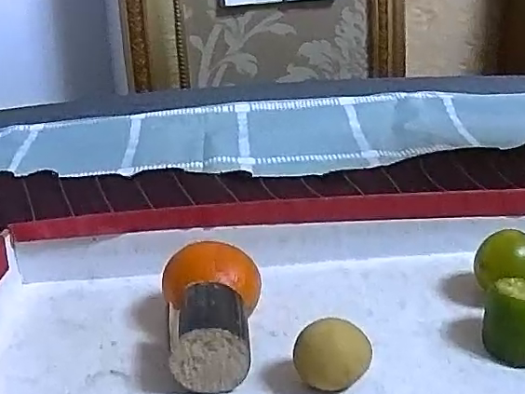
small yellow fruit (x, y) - 330,353
